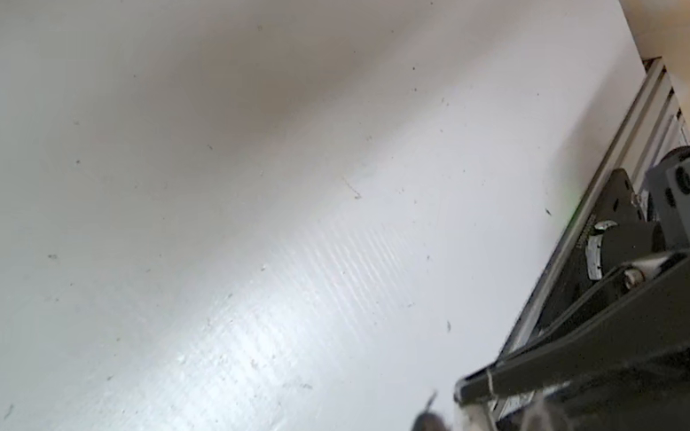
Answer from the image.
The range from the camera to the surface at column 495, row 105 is 43.7 cm.
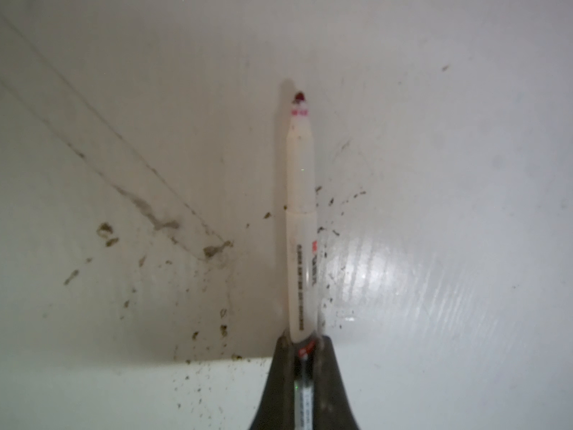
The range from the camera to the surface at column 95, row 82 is 6.7 cm.
